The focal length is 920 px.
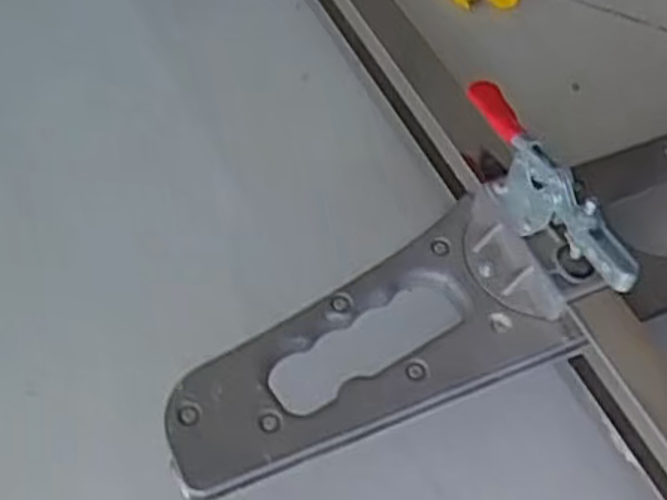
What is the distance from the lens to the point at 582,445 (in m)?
0.480

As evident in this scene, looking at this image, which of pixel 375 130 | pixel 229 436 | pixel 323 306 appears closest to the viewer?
pixel 229 436

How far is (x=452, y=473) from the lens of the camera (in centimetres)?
48.4

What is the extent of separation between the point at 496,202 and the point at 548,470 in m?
0.142

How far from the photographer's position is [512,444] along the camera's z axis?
48.4 centimetres

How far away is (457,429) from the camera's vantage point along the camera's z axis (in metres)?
0.486

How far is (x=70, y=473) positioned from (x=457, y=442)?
204 mm

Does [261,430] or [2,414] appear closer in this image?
[261,430]

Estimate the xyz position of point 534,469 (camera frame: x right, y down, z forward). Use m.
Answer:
(0.105, 0.114, 0.482)

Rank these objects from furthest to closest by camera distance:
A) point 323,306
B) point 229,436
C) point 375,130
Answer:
point 375,130 → point 323,306 → point 229,436

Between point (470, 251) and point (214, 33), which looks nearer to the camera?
point (470, 251)

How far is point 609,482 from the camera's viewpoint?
47.5 cm

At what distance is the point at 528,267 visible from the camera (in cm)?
47.2

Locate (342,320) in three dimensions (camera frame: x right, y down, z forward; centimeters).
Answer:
(0.5, 3.5, 46.5)

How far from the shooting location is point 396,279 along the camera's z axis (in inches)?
18.81

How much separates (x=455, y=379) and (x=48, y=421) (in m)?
0.221

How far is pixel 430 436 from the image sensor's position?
48.5 cm

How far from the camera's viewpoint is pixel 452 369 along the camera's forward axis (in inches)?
17.94

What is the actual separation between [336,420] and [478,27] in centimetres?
31.7

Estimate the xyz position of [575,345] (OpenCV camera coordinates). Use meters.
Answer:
(0.122, 0.048, 0.465)

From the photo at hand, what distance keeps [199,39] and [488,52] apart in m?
0.199

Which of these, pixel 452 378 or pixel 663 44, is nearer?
pixel 452 378

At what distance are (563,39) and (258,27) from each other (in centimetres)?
20.9
